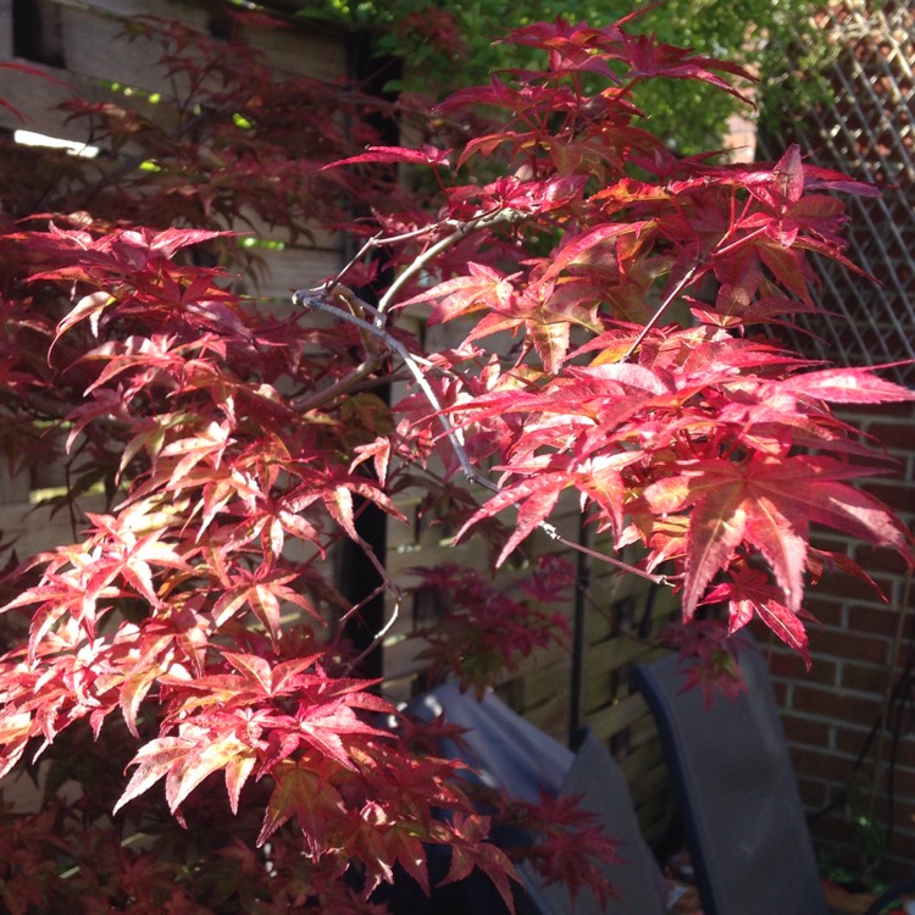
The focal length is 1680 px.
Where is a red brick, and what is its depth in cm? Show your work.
Location: (836, 705)
Opposite edges: (792, 696), (879, 714)
Span in the image = sqrt((879 - 792)^2 + (714 - 696)^2) = 89 px
Real span: about 16.8 cm
Depth = focal length * real span / span in the image = 1680 * 16.8 / 89 = 317.1 cm
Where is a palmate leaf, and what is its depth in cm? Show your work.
Location: (301, 803)
Opposite edges: (298, 761), (312, 857)
Span in the image = sqrt((312 - 298)^2 + (857 - 761)^2) = 97 px
Real span: about 8.0 cm
Depth = focal length * real span / span in the image = 1680 * 8.0 / 97 = 138.6 cm
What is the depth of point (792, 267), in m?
1.426
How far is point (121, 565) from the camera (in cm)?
144.9
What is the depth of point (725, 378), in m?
1.248
